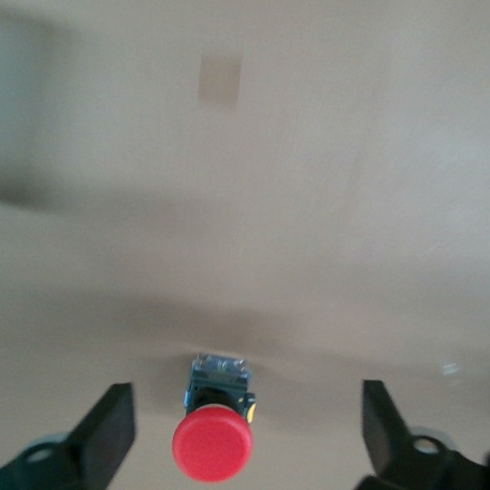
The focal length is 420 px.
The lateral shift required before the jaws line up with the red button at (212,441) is 22 mm to the left.
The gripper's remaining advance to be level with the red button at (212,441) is 39 mm.
